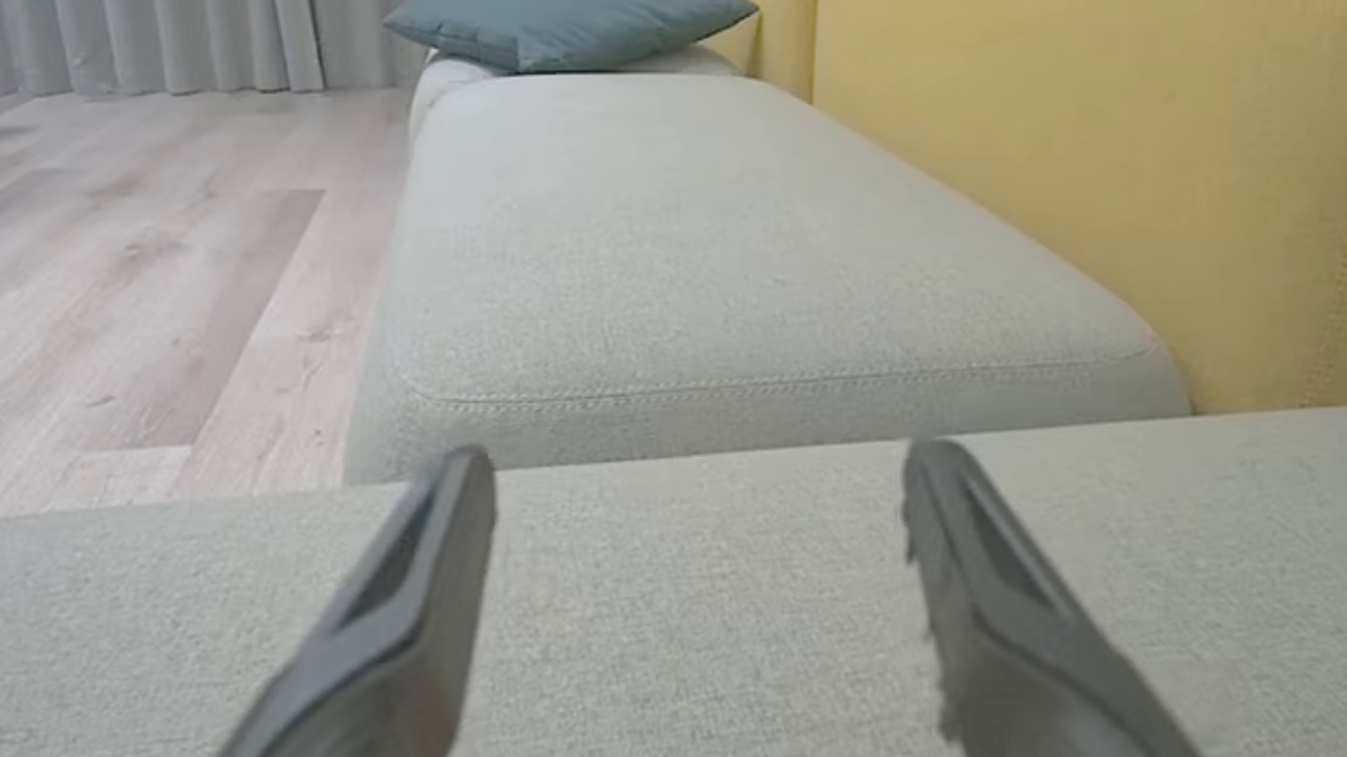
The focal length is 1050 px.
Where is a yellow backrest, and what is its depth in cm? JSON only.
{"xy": [1333, 58], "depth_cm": 62.8}
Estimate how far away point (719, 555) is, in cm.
39.1
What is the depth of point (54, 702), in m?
0.321
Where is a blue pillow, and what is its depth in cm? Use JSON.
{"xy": [582, 15], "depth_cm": 166.4}
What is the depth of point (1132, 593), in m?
0.361
